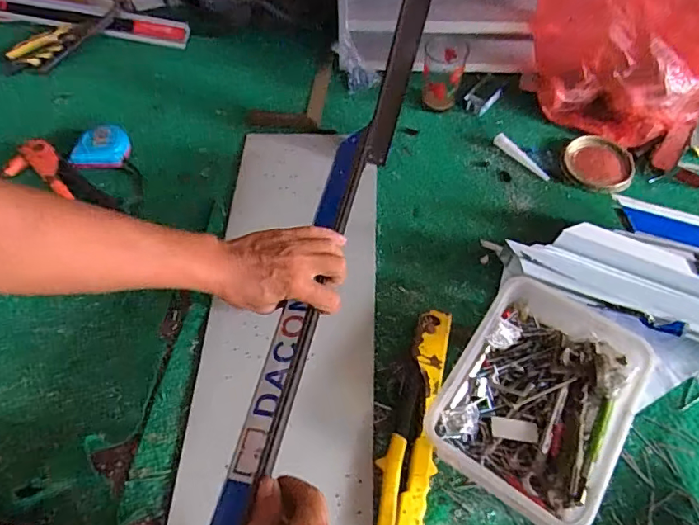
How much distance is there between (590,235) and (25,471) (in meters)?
0.648

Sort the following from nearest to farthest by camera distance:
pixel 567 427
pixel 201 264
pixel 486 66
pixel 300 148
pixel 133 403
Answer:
pixel 201 264
pixel 567 427
pixel 133 403
pixel 300 148
pixel 486 66

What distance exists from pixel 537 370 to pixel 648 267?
0.168m

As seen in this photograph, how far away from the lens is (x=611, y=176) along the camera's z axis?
71.1 cm

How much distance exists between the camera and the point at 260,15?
0.847 meters

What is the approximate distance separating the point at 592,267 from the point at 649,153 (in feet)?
0.946

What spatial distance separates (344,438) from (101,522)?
0.817 ft

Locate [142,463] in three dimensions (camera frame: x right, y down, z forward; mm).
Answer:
(-216, 209, 522)

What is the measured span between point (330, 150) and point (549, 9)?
39.7cm

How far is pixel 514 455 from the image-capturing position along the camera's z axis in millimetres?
499

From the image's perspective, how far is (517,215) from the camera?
0.689 m

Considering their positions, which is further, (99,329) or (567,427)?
(99,329)

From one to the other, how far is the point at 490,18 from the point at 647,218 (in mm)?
395

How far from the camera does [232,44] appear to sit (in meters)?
0.859

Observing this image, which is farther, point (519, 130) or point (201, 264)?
point (519, 130)

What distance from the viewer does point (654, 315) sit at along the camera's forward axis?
1.808 feet

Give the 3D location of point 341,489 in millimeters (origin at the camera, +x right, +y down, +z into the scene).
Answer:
(-8, 227, 501)

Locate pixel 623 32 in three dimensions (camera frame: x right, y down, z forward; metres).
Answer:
(0.376, -0.315, 0.685)

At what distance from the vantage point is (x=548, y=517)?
451 millimetres

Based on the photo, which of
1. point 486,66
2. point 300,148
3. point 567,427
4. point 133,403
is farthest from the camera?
point 486,66

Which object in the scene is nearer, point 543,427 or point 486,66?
point 543,427

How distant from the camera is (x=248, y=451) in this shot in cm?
44.2

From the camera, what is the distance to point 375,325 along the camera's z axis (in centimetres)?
59.5
